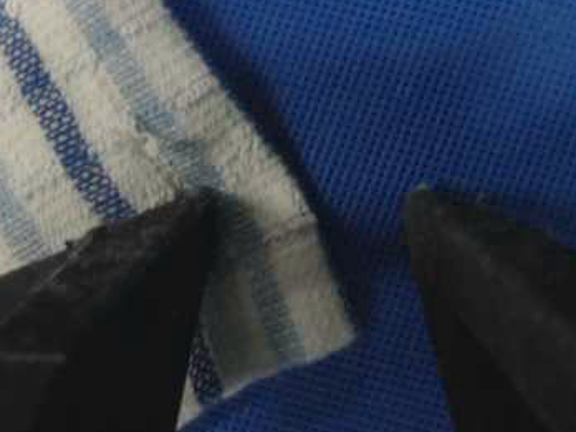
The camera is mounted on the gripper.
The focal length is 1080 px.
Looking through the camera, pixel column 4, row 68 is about 172 millimetres away.
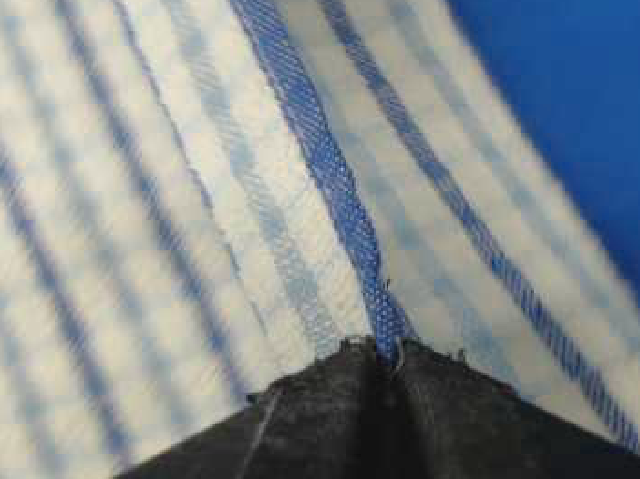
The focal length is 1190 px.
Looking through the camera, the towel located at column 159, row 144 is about 257 millimetres away.
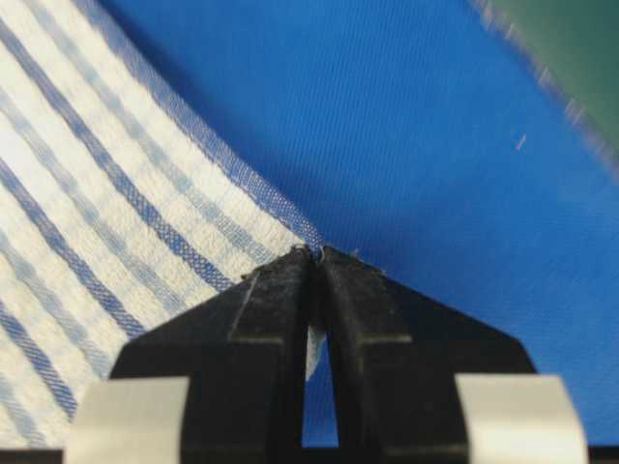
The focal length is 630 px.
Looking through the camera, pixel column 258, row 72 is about 210 millimetres away.
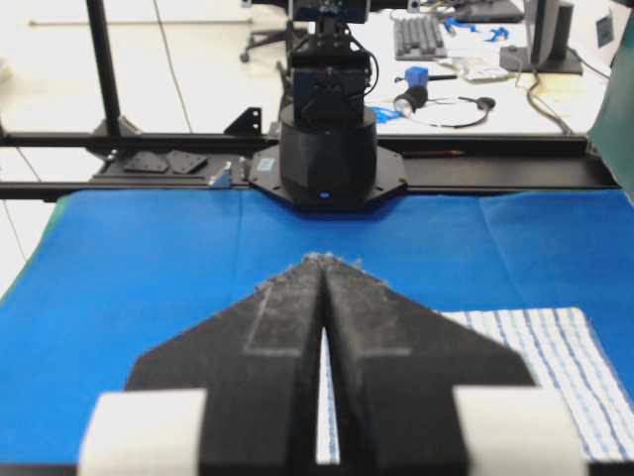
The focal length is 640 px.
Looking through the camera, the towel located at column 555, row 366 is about 556 millimetres away.
